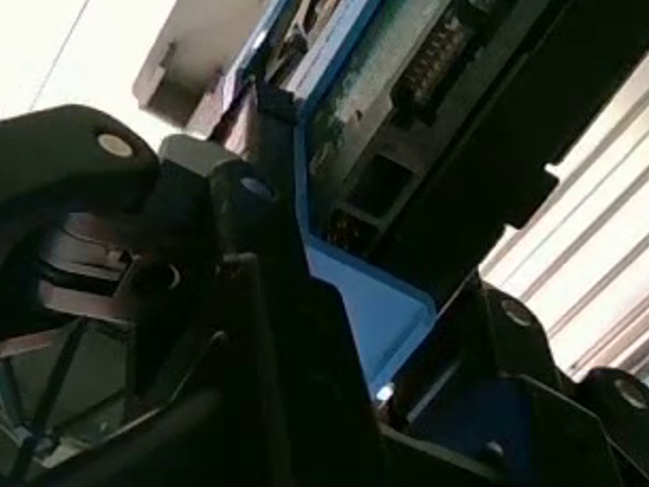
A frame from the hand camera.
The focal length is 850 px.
Between the point at (15, 413) and the point at (475, 317), the one more in the foreground is the point at (475, 317).
In this image, the depth of the point at (558, 343) is roughly 0.672 m.
When the point at (375, 243) and the point at (126, 186) are compared by camera distance, the farther is the point at (375, 243).
The estimated depth of the point at (575, 368) from the camera is 0.687 m.
The point at (592, 243) sits 0.622 m from the camera.
